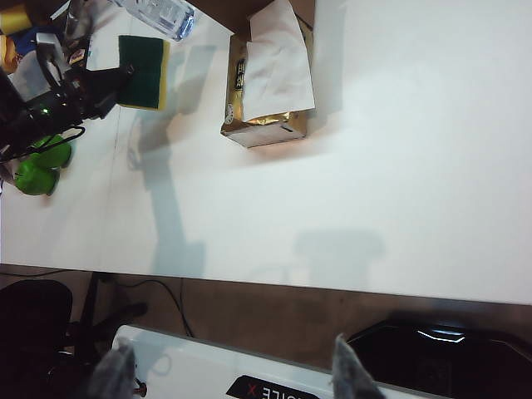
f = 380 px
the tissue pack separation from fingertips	36.8 cm
